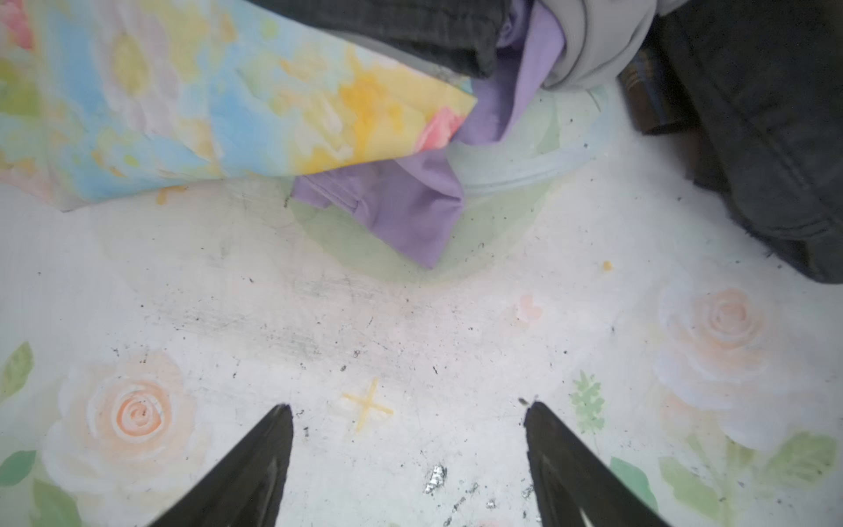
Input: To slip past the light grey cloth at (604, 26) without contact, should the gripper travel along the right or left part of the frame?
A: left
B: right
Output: A
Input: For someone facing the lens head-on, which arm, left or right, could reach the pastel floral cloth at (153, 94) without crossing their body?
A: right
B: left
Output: A
